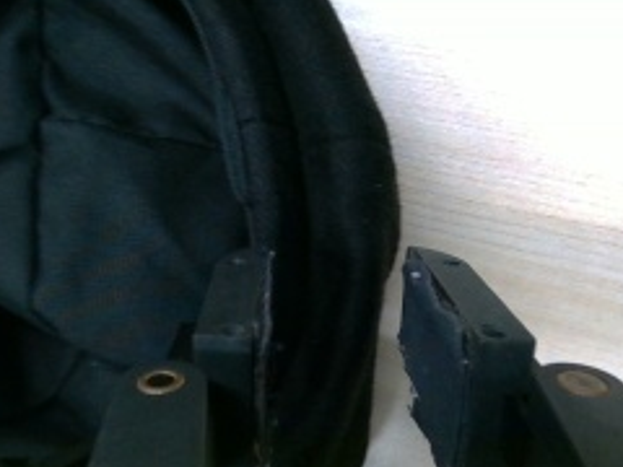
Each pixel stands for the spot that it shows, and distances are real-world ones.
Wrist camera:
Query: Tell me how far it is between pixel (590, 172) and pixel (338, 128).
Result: Approximately 0.076 m
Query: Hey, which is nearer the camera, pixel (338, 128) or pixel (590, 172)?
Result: Pixel (338, 128)
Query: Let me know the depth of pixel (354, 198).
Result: Approximately 0.106 m
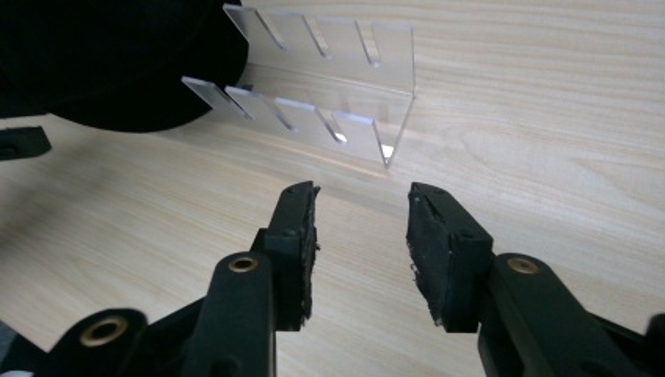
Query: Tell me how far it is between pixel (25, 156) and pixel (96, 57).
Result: Approximately 0.120 m
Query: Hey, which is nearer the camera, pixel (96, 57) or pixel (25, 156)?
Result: Pixel (96, 57)
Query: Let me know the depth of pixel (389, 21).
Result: Approximately 0.285 m
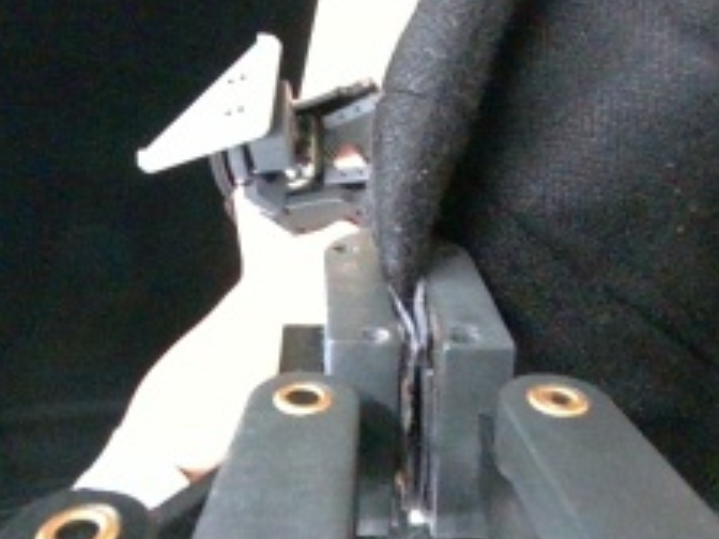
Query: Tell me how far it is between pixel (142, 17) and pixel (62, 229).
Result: Approximately 0.402 m
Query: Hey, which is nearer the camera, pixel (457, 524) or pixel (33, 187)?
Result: Pixel (457, 524)
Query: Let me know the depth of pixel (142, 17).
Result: Approximately 1.160 m
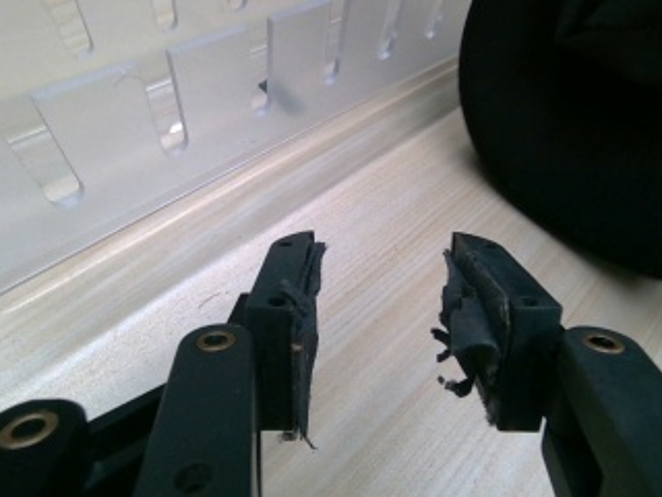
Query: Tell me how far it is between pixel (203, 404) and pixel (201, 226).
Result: Approximately 0.129 m
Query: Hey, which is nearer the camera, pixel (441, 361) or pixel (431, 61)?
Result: Pixel (441, 361)
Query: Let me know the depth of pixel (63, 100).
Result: Approximately 0.122 m
